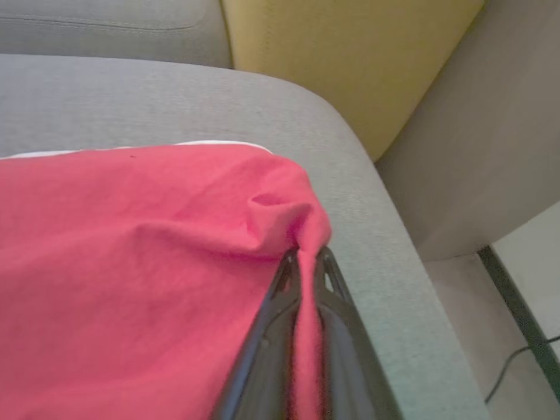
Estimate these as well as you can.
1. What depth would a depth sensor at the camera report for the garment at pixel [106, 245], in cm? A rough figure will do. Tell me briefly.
Close to 13cm.
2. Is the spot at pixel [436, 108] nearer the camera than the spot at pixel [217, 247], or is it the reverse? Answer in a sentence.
The closer one is the spot at pixel [217, 247].
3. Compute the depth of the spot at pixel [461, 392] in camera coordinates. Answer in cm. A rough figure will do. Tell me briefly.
Approximately 16cm.
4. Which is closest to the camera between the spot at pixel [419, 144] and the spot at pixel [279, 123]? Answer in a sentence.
I'd say the spot at pixel [279, 123].
